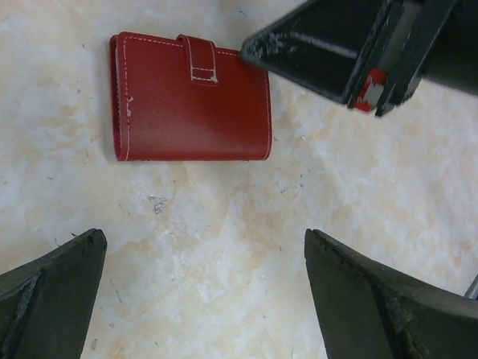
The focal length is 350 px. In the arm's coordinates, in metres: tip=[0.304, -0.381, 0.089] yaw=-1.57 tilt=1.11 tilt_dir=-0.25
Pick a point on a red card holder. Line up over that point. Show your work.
Red card holder: pixel (191, 106)
Where the gripper would land: (149, 243)
Offset right in the picture ≈ 0.016 m
Offset up in the picture ≈ 0.081 m
Picture right, in the arm's axes = (cos(yaw), sin(yaw)) = (cos(-1.57), sin(-1.57)) = (0.001, -1.000)
Picture up, in the arm's axes = (-sin(yaw), cos(yaw)) = (1.000, 0.001)
Move = offset right × picture right + offset up × picture up = 0.016 × (0.001, -1.000) + 0.081 × (1.000, 0.001) = (0.081, -0.016) m
New position = tip + move = (0.304, -0.381) + (0.081, -0.016) = (0.385, -0.397) m
Length of the move = √(0.081² + (-0.016)²) = 0.083 m
Lined up to begin with (within 0.02 m)? 0.083 ≥ 0.02, so no
